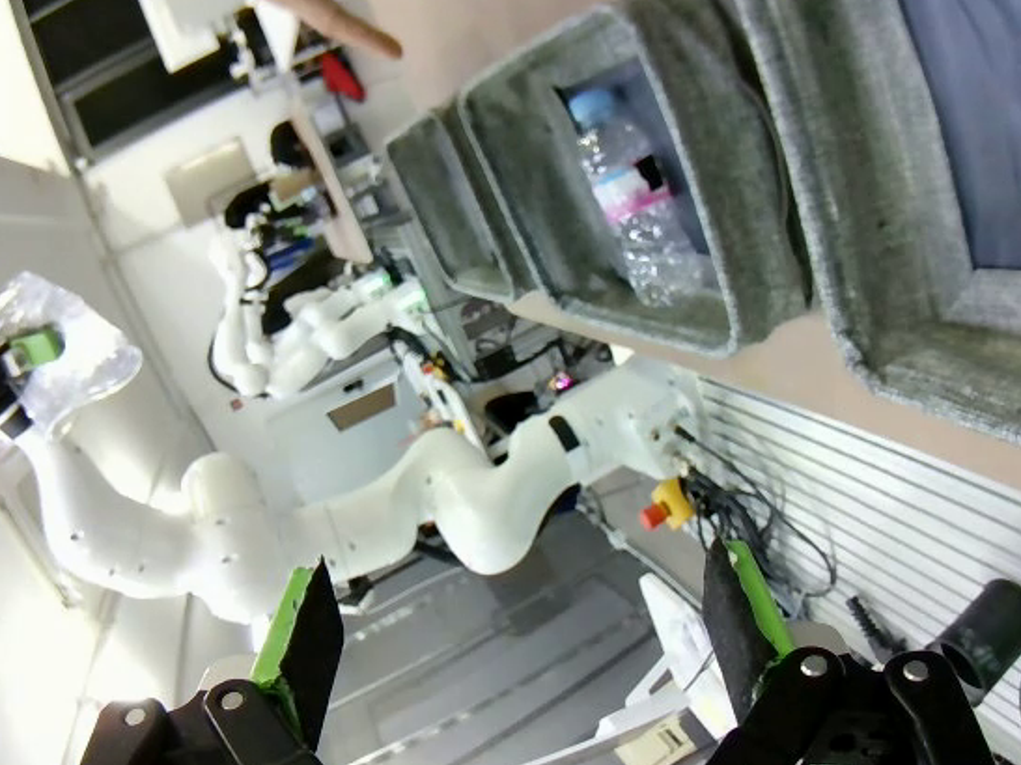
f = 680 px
Measured end to end, the bottle near (661,262) is approximately 6.8 inches.
The estimated depth of the bottle near (661,262) from the camera is 19.1 inches.
